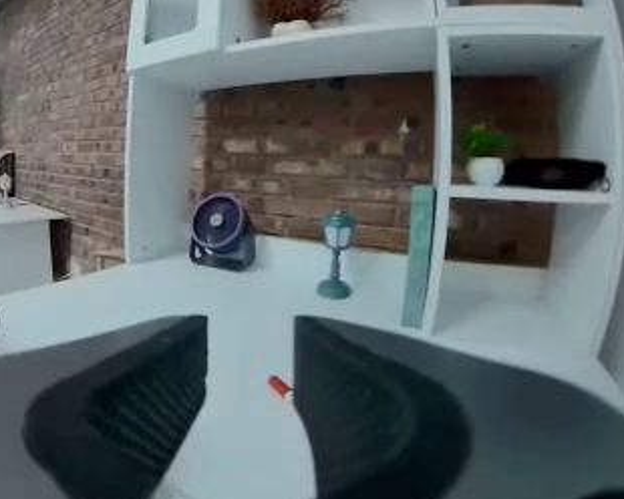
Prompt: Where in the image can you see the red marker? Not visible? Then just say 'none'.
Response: [278, 387]

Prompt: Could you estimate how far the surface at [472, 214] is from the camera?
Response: ~733 millimetres

